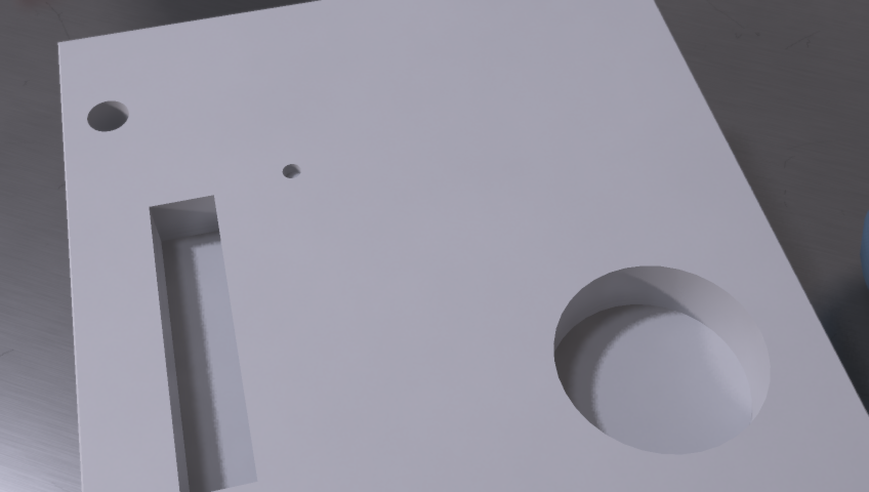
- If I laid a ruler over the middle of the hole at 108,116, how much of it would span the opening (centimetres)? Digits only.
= 1.1
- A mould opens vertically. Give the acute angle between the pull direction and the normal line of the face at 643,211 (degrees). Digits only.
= 0
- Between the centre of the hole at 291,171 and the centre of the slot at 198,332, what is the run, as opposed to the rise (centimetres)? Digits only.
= 4.9
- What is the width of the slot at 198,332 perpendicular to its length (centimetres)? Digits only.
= 1.6
